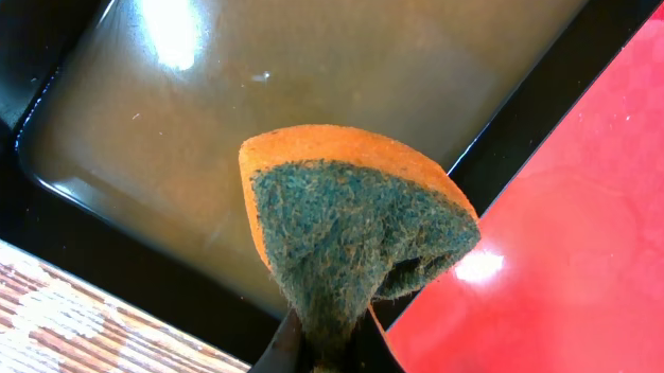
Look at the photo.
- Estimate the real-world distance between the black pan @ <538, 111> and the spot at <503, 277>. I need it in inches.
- 4.0 inches
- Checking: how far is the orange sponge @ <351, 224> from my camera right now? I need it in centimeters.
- 6.7 centimeters
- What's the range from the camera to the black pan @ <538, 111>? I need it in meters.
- 0.154 meters
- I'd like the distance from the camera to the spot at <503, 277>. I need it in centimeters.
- 20.6 centimeters
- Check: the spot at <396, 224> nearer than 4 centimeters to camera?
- no
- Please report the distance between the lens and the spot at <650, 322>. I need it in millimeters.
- 231 millimeters
